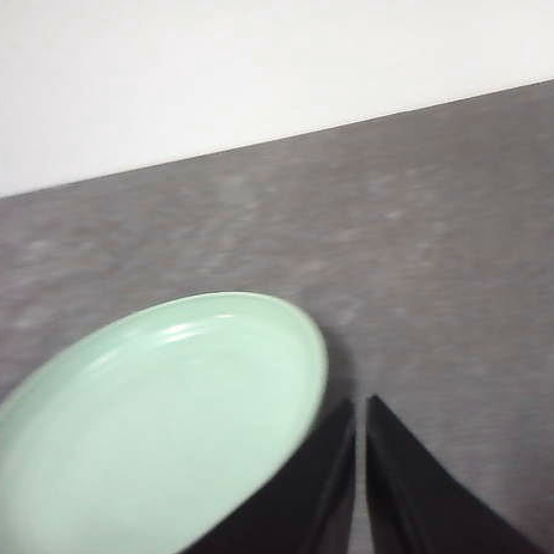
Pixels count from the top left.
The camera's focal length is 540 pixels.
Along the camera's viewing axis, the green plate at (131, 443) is 11.9 inches out.
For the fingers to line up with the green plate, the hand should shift 5.0 inches left.
